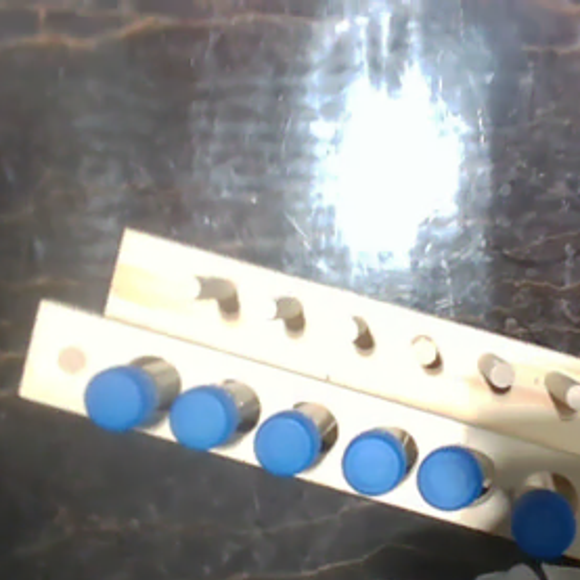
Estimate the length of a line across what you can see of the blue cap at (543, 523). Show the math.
Actual span ≈ 2.0 cm
Edge pixels: (511, 523), (574, 523)
Span in pixels = 574 − 511 = 63 px
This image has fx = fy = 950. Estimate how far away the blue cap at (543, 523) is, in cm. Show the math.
Distance = focal length × actual span ÷ span in pixels = 950 × 2.0 ÷ 63 = 30.2 cm
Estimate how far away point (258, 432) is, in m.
0.310
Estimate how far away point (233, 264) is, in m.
0.404
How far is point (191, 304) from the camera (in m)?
0.404
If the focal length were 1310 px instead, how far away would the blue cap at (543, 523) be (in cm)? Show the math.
Distance = focal length × actual span ÷ span in pixels = 1310 × 2.0 ÷ 63 = 41.6 cm
